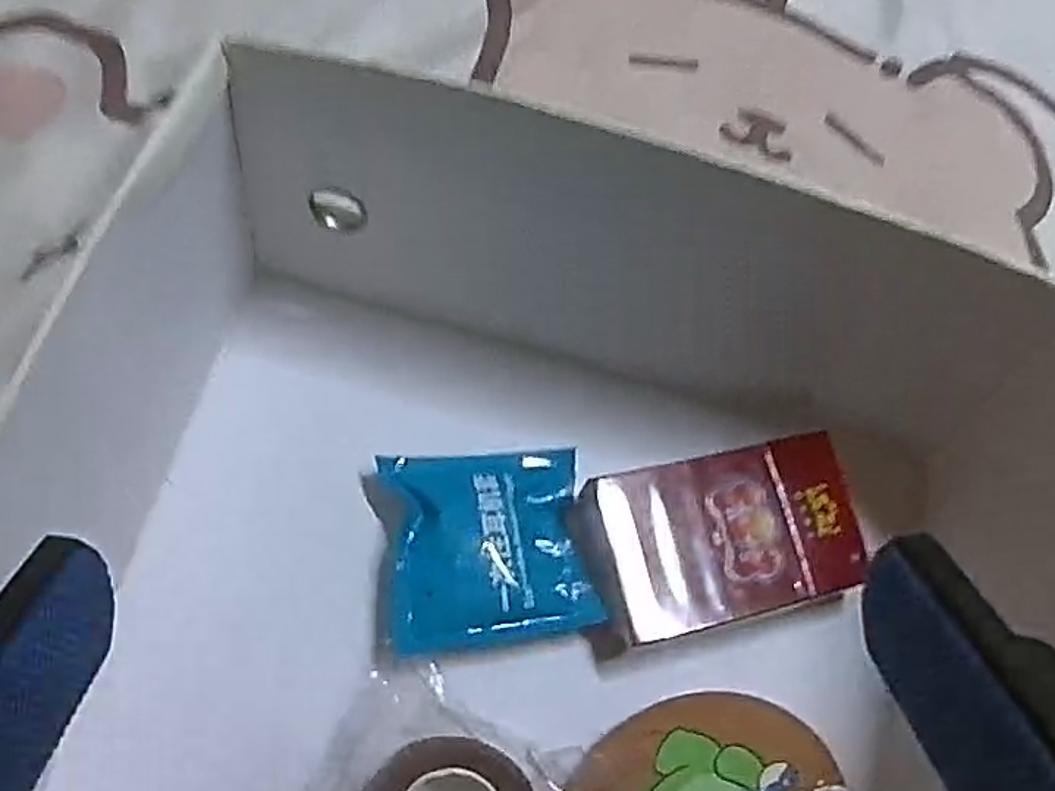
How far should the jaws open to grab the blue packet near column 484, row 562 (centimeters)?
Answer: 5.7 cm
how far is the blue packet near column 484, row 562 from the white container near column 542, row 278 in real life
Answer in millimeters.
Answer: 90 mm
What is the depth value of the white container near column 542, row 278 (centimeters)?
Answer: 28.5 cm
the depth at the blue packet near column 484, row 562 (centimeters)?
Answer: 26.4 cm
